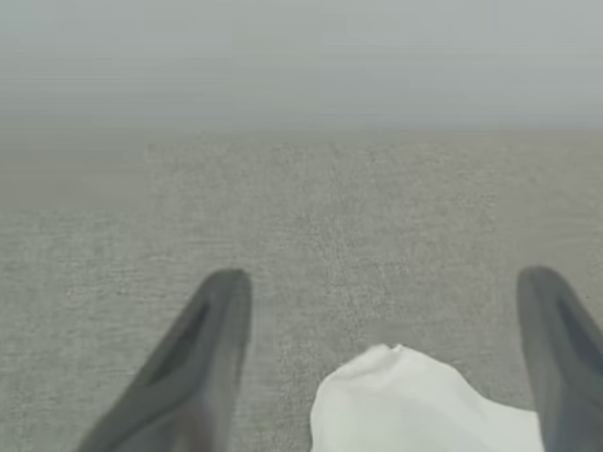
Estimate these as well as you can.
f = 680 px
Input: Q: distance between the point at (234, 288) and the point at (342, 224)?
A: 3.3 centimeters B: 20.5 centimeters C: 11.1 centimeters D: 6.0 centimeters
Output: B
Input: What is the direct line distance between the point at (109, 43) and the point at (595, 284)?
A: 32.9 centimeters B: 18.3 centimeters
Output: A
Input: From the camera, how far is the point at (595, 284)?
A: 61.0 centimeters B: 28.0 centimeters
Output: B
Input: When you look at this picture and think about how far things are from the camera, which would you say is nearer, the point at (293, 89) or the point at (234, 288)?
A: the point at (234, 288) B: the point at (293, 89)
Output: A
Input: how far between the point at (293, 89) and the point at (98, 387)
A: 30.0 centimeters B: 46.5 centimeters
Output: A
Input: The point at (109, 43) — depth?
A: 45.0 centimeters B: 67.0 centimeters
Output: A
